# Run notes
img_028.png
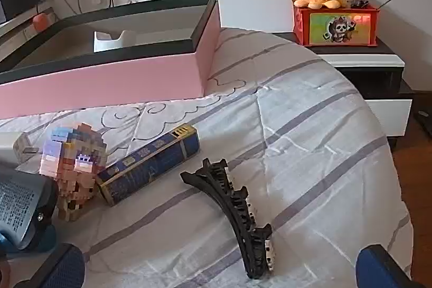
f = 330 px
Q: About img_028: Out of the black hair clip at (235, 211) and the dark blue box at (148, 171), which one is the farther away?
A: The dark blue box.
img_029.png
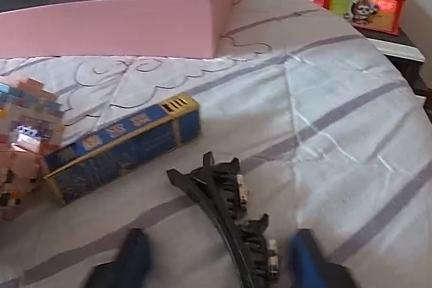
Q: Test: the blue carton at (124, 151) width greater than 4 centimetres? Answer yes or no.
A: No.
